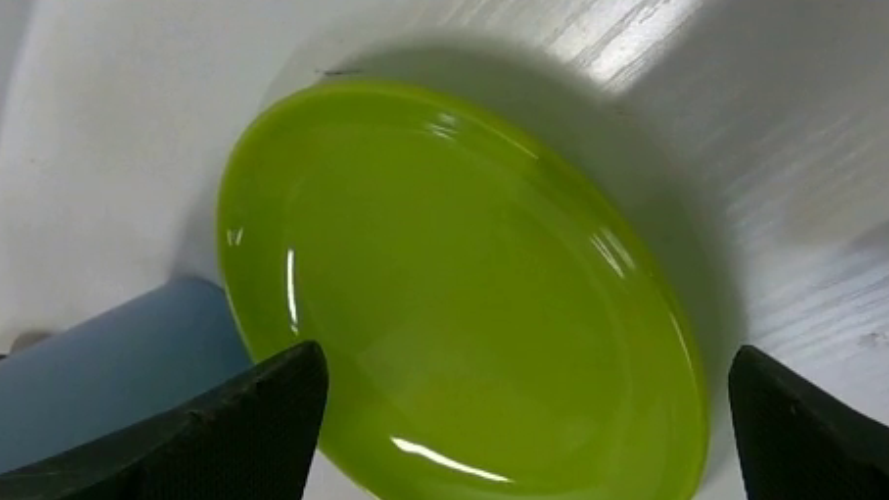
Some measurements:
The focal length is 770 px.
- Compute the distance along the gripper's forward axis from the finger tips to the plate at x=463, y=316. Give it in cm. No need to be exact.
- 4 cm.
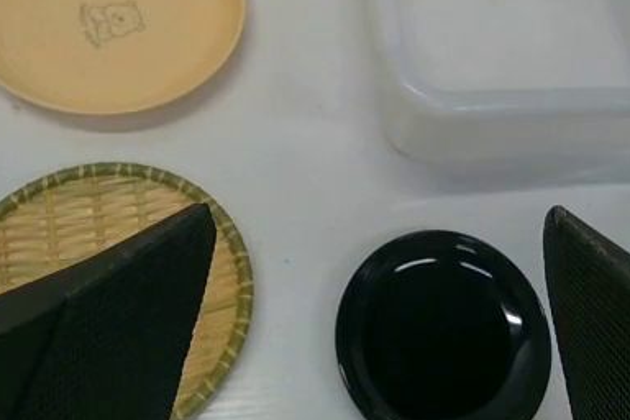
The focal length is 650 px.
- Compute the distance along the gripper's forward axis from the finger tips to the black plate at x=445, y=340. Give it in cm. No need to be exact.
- 9 cm.
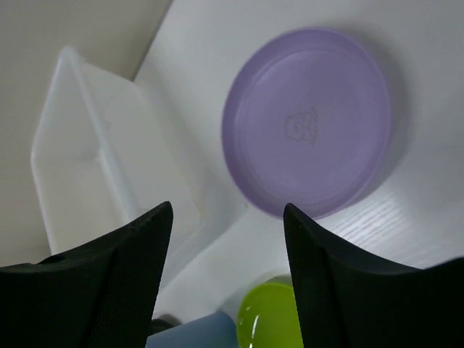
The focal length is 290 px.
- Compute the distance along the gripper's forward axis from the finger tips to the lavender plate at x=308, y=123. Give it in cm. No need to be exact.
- 16 cm.
